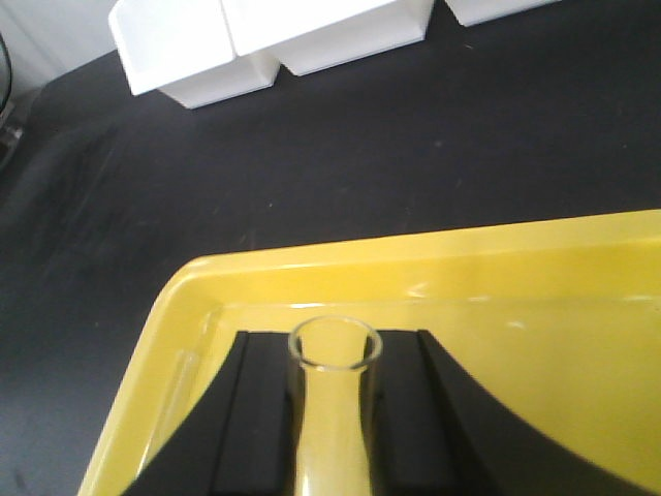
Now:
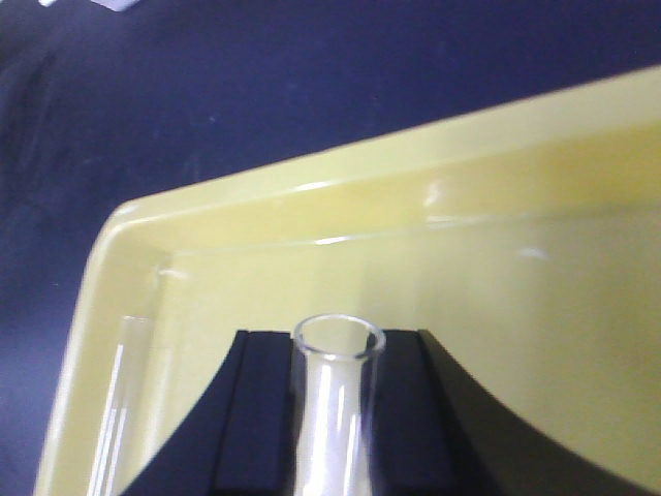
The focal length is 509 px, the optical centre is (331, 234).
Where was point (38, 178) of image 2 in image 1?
[86, 232]
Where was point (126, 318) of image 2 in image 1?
[180, 352]
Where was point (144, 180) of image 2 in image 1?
[198, 245]
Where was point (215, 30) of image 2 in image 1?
[279, 139]
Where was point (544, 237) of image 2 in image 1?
[525, 315]
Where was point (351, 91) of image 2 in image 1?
[390, 200]
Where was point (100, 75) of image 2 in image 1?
[164, 156]
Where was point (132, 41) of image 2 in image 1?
[200, 134]
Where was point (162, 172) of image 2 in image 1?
[218, 240]
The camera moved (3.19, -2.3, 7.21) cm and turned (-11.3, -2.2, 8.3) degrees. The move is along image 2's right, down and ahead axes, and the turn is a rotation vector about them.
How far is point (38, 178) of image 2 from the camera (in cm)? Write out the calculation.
Match in image 1: (86, 232)
Lens distortion: small
Without the rotation = (86, 232) rotated by (11.3, 2.2, -8.3) degrees = (102, 166)
Parallax in x = 102 - 38 = 64 px
Pixels from centre = 102 - 331 = -229 px
Depth = (focal length * move right - pixels from centre * move ahead) / parallax = (509 * 3.19 - (-229) * 7.21) / 64 = (1623.71 - (-1651.09)) / 64 = 3274.8 / 64 = 51.2 cm
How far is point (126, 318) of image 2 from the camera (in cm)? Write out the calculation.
Match in image 1: (180, 352)
Lens distortion: small
Without the rotation = (180, 352) rotated by (11.3, 2.2, -8.3) degrees = (216, 267)
Parallax in x = 216 - 126 = 90 px
Pixels from centre = 216 - 331 = -115 px
Depth = (focal length * move right - pixels from centre * move ahead) / parallax = (509 * 3.19 - (-115) * 7.21) / 90 = (1623.71 - (-829.15)) / 90 = 2452.86 / 90 = 27.3 cm
